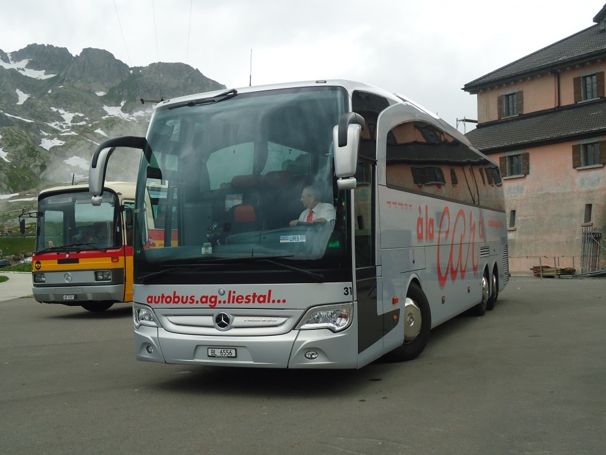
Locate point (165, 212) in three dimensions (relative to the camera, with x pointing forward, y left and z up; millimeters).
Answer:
(7337, 1427, 156)

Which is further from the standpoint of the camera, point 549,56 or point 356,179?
point 549,56

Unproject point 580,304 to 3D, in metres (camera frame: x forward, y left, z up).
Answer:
(16.56, -6.34, -1.77)

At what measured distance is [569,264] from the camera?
38.8 meters

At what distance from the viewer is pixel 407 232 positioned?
8.84 m

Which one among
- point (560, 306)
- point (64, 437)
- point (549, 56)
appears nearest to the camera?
point (64, 437)

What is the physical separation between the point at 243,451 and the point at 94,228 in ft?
37.2

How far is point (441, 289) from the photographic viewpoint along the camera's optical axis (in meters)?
10.5

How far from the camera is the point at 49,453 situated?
514cm

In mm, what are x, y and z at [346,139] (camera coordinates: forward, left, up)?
(6359, -387, 783)

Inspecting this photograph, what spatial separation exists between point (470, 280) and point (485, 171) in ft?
10.6

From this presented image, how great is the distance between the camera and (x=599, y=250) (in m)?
37.5

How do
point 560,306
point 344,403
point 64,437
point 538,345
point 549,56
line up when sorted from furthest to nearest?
1. point 549,56
2. point 560,306
3. point 538,345
4. point 344,403
5. point 64,437

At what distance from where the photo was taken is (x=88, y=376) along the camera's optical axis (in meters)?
8.39

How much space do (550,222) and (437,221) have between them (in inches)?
1258

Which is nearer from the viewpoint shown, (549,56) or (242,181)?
(242,181)

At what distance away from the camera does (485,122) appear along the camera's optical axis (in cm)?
4553

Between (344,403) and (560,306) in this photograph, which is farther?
(560,306)

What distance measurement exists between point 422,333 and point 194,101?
165 inches

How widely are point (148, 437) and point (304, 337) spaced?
1.81m

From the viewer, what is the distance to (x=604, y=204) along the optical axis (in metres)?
37.5

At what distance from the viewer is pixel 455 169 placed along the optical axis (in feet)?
38.9

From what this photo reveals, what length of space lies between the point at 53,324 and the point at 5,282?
25346mm
